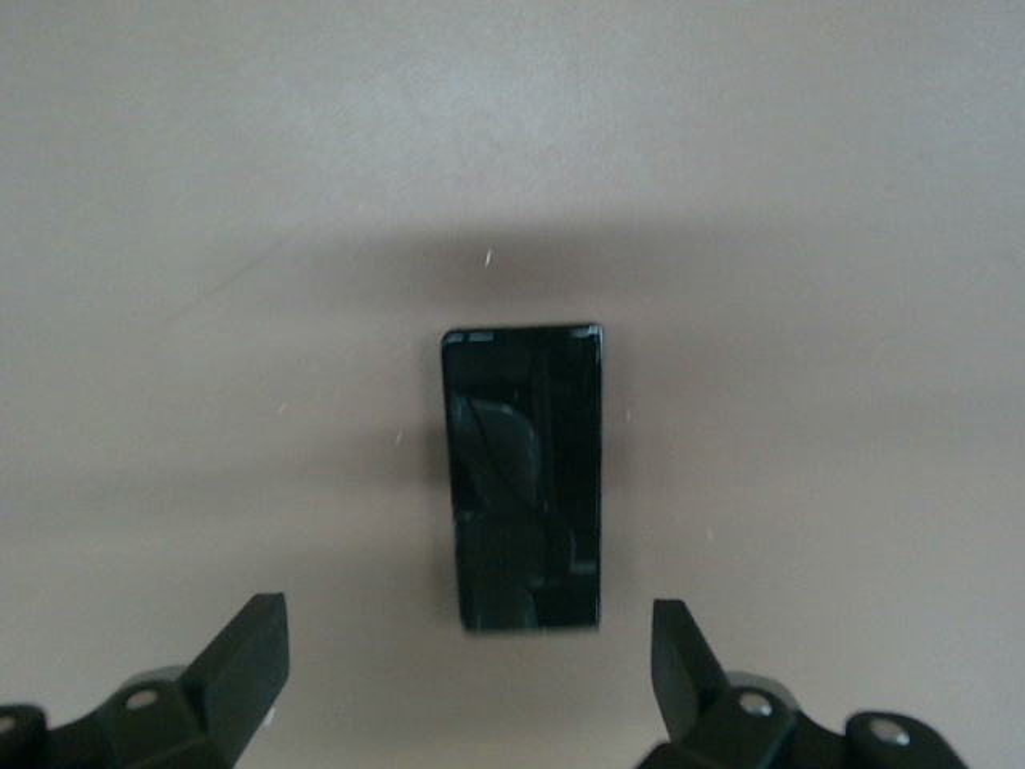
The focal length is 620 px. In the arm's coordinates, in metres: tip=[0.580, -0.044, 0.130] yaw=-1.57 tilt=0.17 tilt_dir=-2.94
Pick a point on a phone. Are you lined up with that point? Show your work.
Phone: pixel (522, 475)
Where the gripper would land: (480, 445)
Error right in the image ~ 0.019 m
Error up in the image ~ -0.015 m
Image right, in the arm's axes = (cos(yaw), sin(yaw)) = (cos(-1.57), sin(-1.57)) = (0.001, -1.000)
Image up, in the arm's axes = (-sin(yaw), cos(yaw)) = (1.000, 0.001)
Move = error right * image right + error up * image up = 0.019 * (0.001, -1.000) + (-0.015) * (1.000, 0.001) = (-0.015, -0.019) m
New position = tip + move = (0.580, -0.044) + (-0.015, -0.019) = (0.565, -0.063) m
Distance to move = sqrt((-0.015)**2 + (-0.019)**2) = 0.024 m
Lined up (within 0.02 m)? 0.024 >= 0.02, so no
